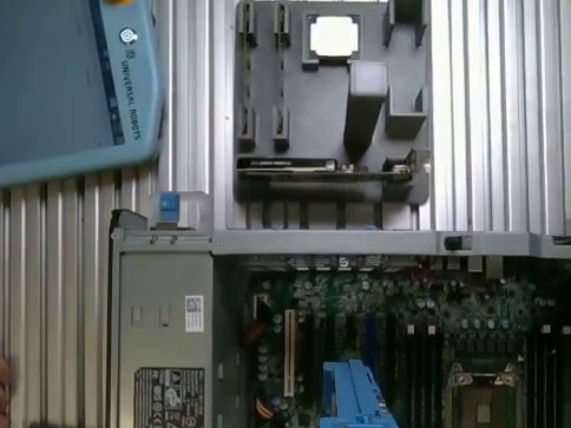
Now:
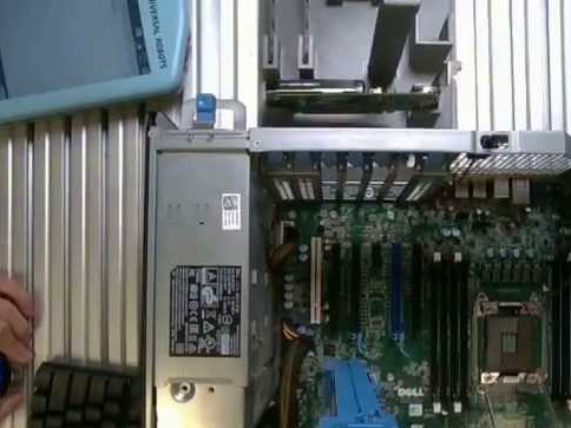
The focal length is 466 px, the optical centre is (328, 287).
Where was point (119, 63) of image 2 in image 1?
[94, 132]
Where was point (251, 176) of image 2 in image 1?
[215, 275]
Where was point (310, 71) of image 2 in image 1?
[285, 141]
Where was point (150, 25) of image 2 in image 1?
[124, 96]
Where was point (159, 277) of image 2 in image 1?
[123, 377]
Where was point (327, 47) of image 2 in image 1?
[302, 115]
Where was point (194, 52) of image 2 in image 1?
[169, 115]
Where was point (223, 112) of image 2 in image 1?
[189, 205]
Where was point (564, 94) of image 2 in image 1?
[541, 161]
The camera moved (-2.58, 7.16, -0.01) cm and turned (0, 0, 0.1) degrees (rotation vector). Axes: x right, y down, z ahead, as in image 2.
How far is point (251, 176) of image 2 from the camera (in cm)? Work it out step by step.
Same point in image 1: (215, 275)
Lens distortion: small
Corrected for the turn = (215, 275) rotated by (0, 0, -0.1) degrees = (215, 275)
Parallax in y = 275 − 176 = 99 px
Pixels from centre = 275 − 287 = -12 px
Depth = (focal length × move down − pixels from centre × move ahead) / parallax = (466 × 7.16 − (-12) × (-0.01)) / 99 = (3336.56 − 0.12) / 99 = 3336.44 / 99 = 33.7 cm
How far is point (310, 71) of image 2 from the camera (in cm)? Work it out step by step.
Same point in image 1: (285, 141)
Lens distortion: small
Corrected for the turn = (285, 141) rotated by (0, 0, -0.1) degrees = (285, 141)
Parallax in y = 141 − 71 = 70 px
Pixels from centre = 141 − 287 = -146 px
Depth = (focal length × move down − pixels from centre × move ahead) / parallax = (466 × 7.16 − (-146) × (-0.01)) / 70 = (3336.56 − 1.46) / 70 = 3335.1 / 70 = 47.6 cm
